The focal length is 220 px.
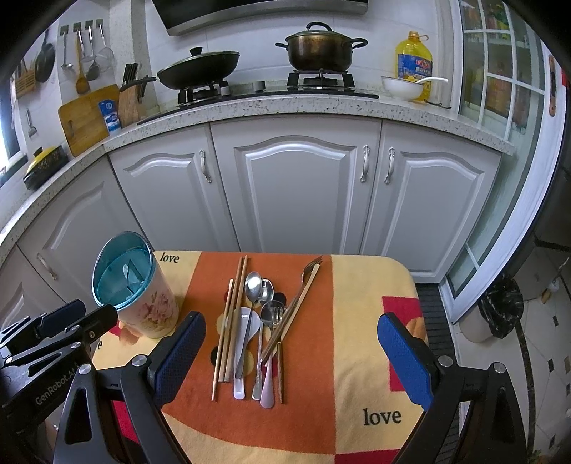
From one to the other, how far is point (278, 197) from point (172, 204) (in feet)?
1.280

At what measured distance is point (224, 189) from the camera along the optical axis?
0.645m

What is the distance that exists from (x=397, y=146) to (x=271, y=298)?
0.489 metres

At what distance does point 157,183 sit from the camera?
63.4 centimetres

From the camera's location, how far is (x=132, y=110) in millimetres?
693

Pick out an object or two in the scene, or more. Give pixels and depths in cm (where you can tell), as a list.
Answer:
- fork (306,275): 38.6 cm
- glass door (500,89)
- oil bottle (414,60)
- white ceramic spoon (239,389): 24.9 cm
- wok (200,67)
- pot (319,46)

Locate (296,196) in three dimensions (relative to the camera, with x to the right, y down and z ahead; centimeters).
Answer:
(2.6, -16.7, 63.7)

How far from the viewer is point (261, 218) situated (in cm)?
70.9

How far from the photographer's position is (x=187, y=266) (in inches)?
16.51

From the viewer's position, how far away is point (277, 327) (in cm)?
31.4

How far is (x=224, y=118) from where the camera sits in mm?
455

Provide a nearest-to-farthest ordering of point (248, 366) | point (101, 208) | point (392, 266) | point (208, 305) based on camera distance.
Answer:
point (248, 366) < point (208, 305) < point (392, 266) < point (101, 208)

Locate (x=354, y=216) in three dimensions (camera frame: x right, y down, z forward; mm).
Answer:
(209, -116, 663)

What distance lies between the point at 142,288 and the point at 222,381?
165mm

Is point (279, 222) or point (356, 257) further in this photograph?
point (279, 222)

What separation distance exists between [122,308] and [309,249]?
2.122 ft

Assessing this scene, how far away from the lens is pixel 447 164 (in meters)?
0.475

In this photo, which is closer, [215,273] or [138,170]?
[215,273]
